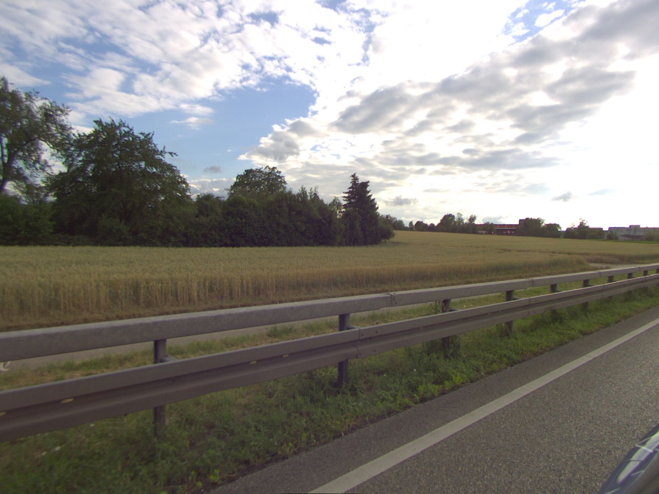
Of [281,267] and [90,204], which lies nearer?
[281,267]

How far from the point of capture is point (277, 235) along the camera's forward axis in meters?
41.7

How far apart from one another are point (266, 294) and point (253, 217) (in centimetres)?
2598

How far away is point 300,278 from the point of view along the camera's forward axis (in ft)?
54.7

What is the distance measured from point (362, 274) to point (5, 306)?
13.0 m

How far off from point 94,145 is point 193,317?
1112 inches

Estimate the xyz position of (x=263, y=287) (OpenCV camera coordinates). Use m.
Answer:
(-2.46, 1.44, 15.16)

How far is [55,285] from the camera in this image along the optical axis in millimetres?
11215

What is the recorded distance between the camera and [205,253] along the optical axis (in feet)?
79.9

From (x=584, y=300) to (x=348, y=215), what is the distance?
41.7 meters

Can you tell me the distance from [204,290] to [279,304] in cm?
258

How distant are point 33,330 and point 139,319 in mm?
2412

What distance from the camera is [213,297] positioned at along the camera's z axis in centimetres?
1363

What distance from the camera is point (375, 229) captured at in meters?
53.0

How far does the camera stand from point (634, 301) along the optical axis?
1096cm

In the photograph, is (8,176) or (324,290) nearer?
(324,290)

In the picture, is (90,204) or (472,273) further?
(90,204)

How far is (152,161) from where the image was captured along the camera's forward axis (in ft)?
115

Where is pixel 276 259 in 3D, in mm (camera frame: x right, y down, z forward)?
(-2900, 652, 22294)

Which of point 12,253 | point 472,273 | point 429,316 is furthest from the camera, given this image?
point 472,273

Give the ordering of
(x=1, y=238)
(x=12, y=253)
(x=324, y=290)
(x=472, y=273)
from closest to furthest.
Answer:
(x=324, y=290)
(x=12, y=253)
(x=472, y=273)
(x=1, y=238)

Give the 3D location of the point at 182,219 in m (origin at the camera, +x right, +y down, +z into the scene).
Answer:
(-13.71, -2.44, 37.70)

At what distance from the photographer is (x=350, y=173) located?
5658cm
